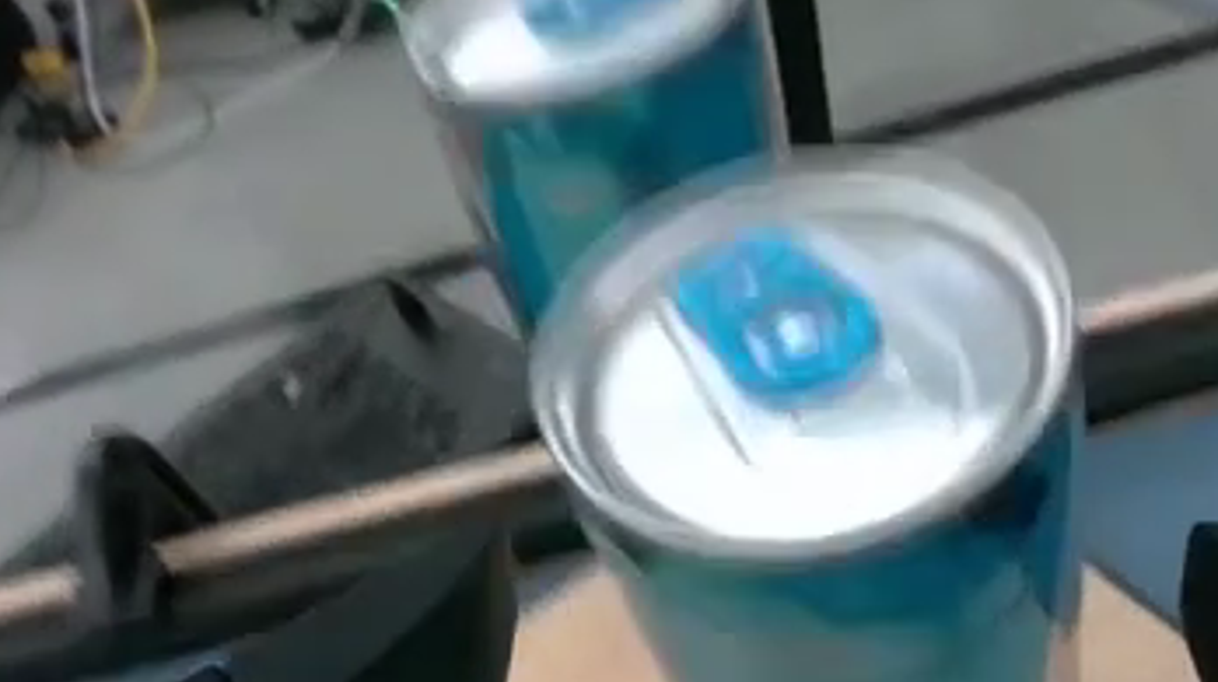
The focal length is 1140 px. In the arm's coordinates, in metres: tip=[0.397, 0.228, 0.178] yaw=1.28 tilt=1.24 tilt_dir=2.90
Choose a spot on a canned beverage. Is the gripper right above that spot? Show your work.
Canned beverage: at (810, 337)
Where the gripper would land: (851, 577)
Gap right in the image ≈ -0.002 m
Gap up in the image ≈ 0.016 m
Image right, in the arm's axes = (cos(yaw), sin(yaw)) = (cos(1.28), sin(1.28)) = (0.287, 0.958)
Image up, in the arm's axes = (-sin(yaw), cos(yaw)) = (-0.958, 0.287)
Move = gap right · image right + gap up · image up = -0.002 · (0.287, 0.958) + 0.016 · (-0.958, 0.287) = (-0.016, 0.003) m
Goal = tip + move = (0.397, 0.228) + (-0.016, 0.003) = (0.381, 0.231) m
Distance to move = √((-0.016)² + 0.003²) = 0.016 m
Lined up (within 0.02 m)? 0.016 < 0.02, so yes
